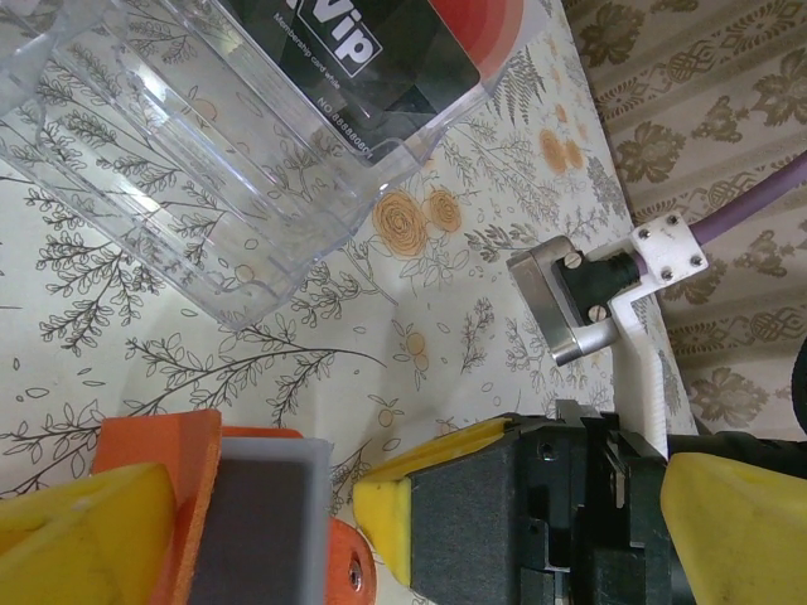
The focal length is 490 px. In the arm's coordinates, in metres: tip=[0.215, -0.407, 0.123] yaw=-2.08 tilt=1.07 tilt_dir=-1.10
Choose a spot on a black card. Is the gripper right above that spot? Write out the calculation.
Black card: pixel (380, 66)
Going straight down, the gripper lands at: (305, 486)
Gap right in the image ~ 0.009 m
Gap up in the image ~ 0.129 m
Image right, in the arm's axes = (cos(yaw), sin(yaw)) = (cos(-2.08), sin(-2.08)) = (-0.487, -0.873)
Image up, in the arm's axes = (-sin(yaw), cos(yaw)) = (0.873, -0.487)
Move = gap right * image right + gap up * image up = 0.009 * (-0.487, -0.873) + 0.129 * (0.873, -0.487) = (0.108, -0.071) m
New position = tip + move = (0.215, -0.407) + (0.108, -0.071) = (0.323, -0.478) m
Distance to move = sqrt(0.108**2 + (-0.071)**2) = 0.129 m
Lined up (within 0.02 m)? 0.129 >= 0.02, so no
